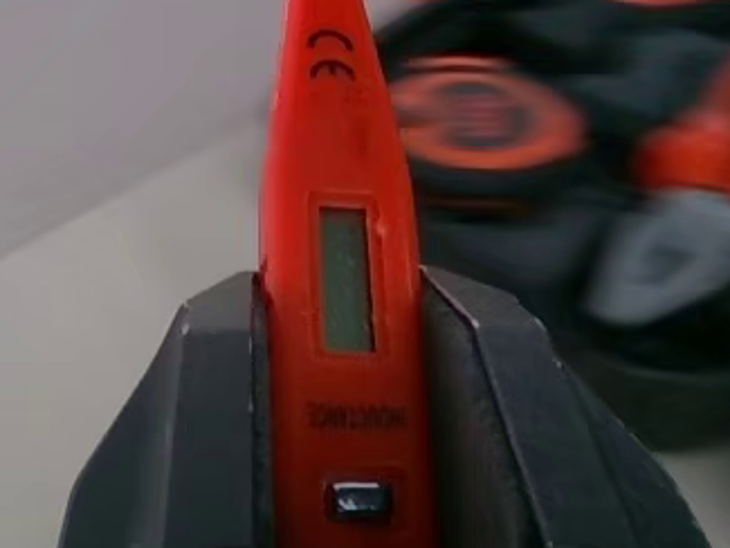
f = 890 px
The camera is separated from pixel <176, 382> by 7.5 cm.
Seen from the camera, pixel <726, 364> lies at a depth of 18.5 cm.
distance from pixel <634, 320> to pixel <645, 126> is roughly 6.8 cm
The direct distance between pixel <499, 432> and pixel <459, 1> works out to 26.7 cm.
Comparing pixel <632, 497> with pixel <459, 1>, the nearer to the camera is pixel <632, 497>.
As the crow flies, pixel <726, 364> to pixel <176, 382> is 14.1 cm.
Relative to the camera, pixel <645, 126> sits at a depth of 23.6 cm.
